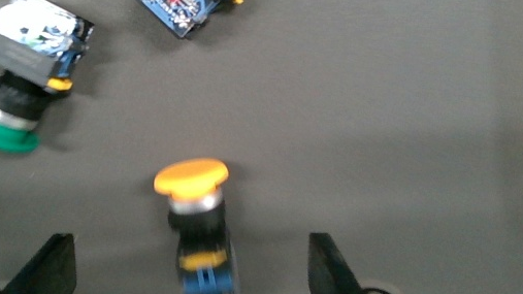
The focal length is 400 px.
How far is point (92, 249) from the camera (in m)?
0.234
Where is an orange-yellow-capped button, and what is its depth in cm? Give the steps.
Position in the image: (190, 180)
Endpoints: (155, 188), (227, 172)
Apparent size = √((227 - 155)² + (188 - 172)²) = 74 px
Physical size ≈ 3.8 cm
Depth = focal length × physical size / apparent size = 400 × 3.8 / 74 = 20.5 cm
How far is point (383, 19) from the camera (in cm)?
21.6
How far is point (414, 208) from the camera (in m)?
0.228
